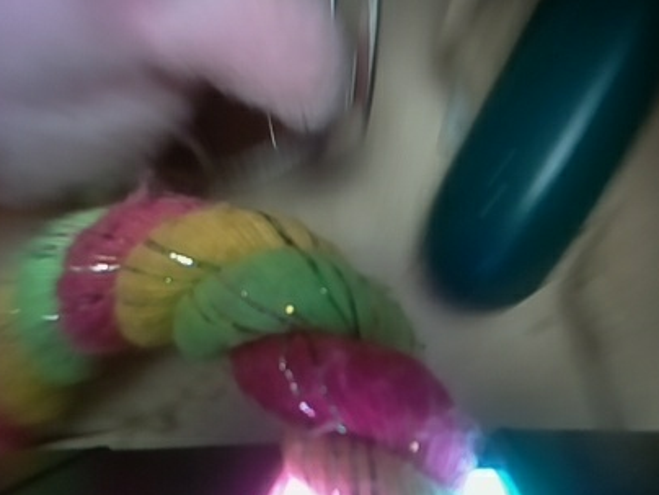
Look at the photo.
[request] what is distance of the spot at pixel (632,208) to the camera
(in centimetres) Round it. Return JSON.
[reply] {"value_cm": 11}
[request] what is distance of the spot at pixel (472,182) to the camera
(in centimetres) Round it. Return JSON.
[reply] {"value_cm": 10}
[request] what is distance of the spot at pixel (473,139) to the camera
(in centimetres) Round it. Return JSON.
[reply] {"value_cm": 10}
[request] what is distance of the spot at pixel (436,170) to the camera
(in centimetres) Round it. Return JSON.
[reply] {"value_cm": 11}
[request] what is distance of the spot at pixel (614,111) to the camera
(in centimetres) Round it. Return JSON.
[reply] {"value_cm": 9}
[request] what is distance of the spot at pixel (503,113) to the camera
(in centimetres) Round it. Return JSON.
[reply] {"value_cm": 9}
